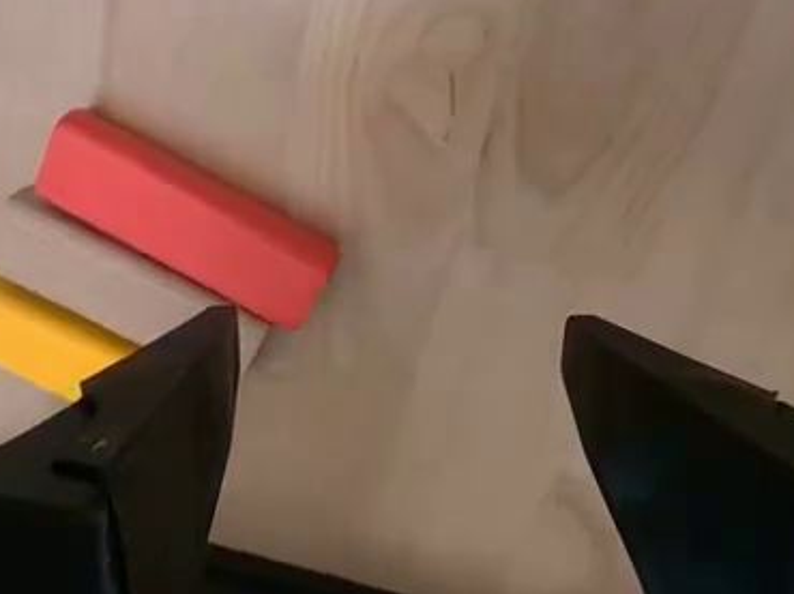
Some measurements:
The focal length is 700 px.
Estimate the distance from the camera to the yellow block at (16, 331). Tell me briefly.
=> Roughly 0.196 m from the viewpoint.
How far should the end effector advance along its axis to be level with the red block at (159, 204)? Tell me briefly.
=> Roughly 0.069 m.
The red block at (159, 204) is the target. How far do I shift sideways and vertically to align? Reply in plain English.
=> 0.058 m to the left and 0.003 m up to line up with the red block at (159, 204).
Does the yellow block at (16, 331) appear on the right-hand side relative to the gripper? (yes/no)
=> no
